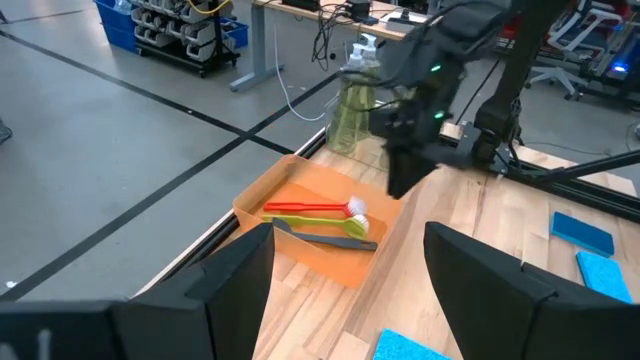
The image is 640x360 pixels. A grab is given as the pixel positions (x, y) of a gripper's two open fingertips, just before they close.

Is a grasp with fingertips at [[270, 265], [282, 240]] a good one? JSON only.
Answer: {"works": false, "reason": "off_balance"}

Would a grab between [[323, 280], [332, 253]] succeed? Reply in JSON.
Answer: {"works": true}

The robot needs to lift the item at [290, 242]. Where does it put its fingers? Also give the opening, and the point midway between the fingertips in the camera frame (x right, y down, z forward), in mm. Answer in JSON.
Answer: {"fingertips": [[317, 276], [341, 257]], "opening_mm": 54, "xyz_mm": [12, 135, 519]}

